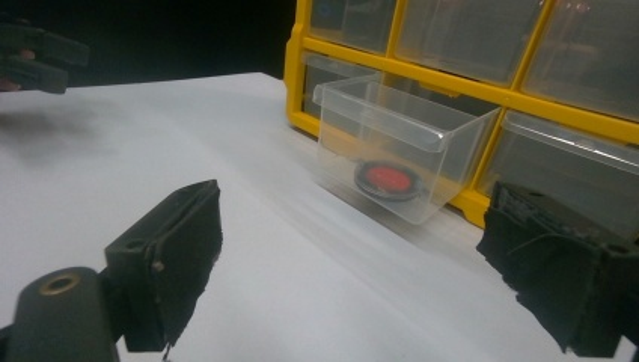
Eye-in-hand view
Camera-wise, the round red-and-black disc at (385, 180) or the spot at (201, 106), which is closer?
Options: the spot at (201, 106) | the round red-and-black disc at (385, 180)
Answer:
the round red-and-black disc at (385, 180)
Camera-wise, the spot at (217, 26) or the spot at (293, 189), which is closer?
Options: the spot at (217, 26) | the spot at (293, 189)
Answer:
the spot at (293, 189)
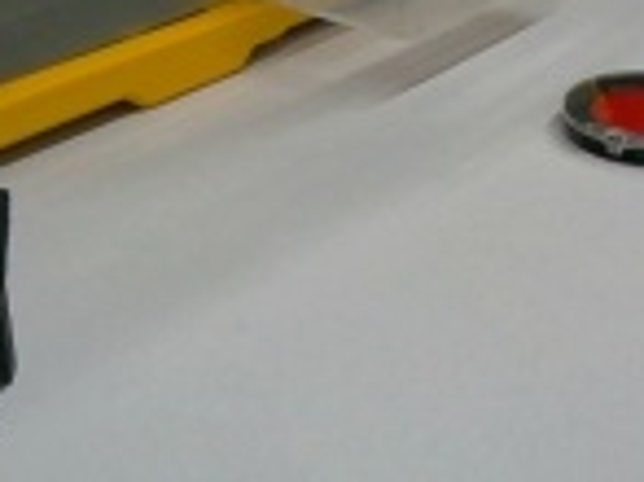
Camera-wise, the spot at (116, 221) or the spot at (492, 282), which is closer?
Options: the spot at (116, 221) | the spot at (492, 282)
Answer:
the spot at (492, 282)
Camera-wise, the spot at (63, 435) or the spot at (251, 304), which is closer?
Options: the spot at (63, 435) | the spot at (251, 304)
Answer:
the spot at (63, 435)
